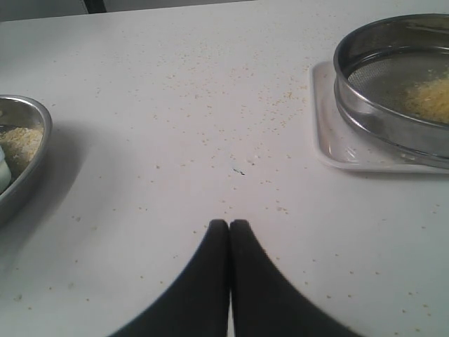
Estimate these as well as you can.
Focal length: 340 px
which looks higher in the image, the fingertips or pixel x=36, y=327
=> The fingertips.
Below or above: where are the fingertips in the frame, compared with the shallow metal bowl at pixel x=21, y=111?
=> Below.
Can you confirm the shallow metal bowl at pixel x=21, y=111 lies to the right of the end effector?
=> Nope.
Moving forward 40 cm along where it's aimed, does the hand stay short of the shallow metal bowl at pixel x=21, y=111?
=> Nope.
